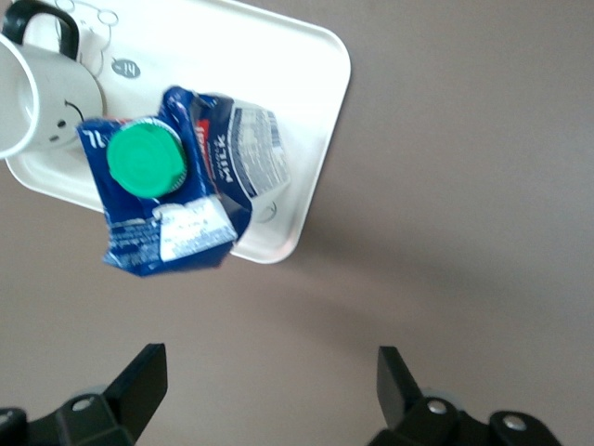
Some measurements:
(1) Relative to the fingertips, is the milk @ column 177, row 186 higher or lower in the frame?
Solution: higher
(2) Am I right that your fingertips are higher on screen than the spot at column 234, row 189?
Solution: no
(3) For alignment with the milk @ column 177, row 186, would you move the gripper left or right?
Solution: left
